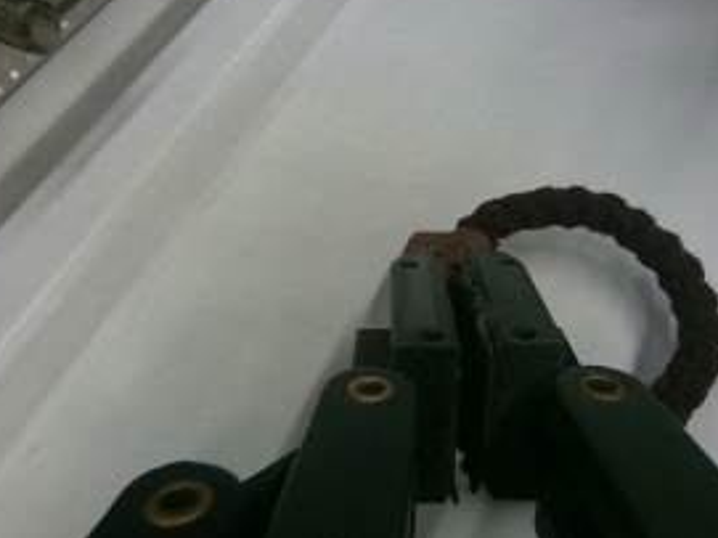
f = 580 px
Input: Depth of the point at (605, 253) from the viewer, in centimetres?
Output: The point at (605, 253) sits about 12.4 cm away.
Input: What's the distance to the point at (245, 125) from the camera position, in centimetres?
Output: Depth: 15.2 cm.
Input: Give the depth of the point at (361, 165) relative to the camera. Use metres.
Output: Maybe 0.143 m.
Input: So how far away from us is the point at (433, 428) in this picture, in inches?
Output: Maybe 3.0 in.
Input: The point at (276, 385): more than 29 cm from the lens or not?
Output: No
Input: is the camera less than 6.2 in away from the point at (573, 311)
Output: Yes
